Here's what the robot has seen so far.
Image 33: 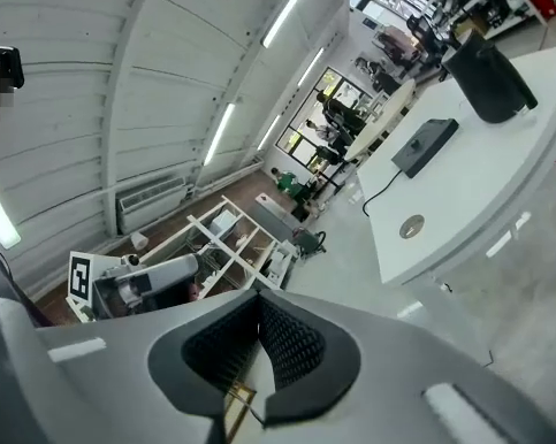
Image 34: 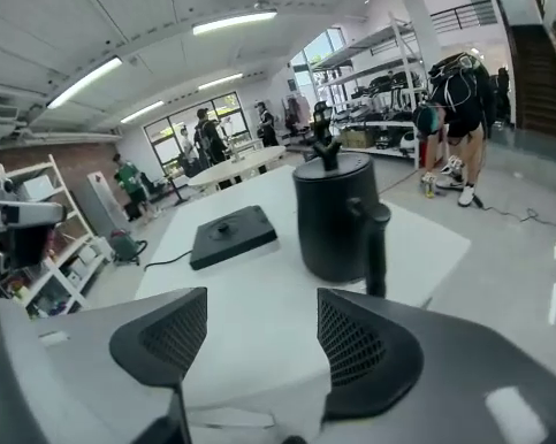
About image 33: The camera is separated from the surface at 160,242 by 9 ft.
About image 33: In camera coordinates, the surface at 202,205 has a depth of 13 ft.
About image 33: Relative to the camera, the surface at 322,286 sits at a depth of 7 ft.
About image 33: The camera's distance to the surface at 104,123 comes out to 3 ft.
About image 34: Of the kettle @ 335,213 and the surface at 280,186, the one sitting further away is the surface at 280,186.
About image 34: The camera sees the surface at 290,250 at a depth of 1 ft.
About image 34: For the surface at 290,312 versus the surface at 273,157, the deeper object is the surface at 273,157.
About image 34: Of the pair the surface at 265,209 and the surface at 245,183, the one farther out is the surface at 245,183.
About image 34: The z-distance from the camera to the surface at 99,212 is 8 ft.
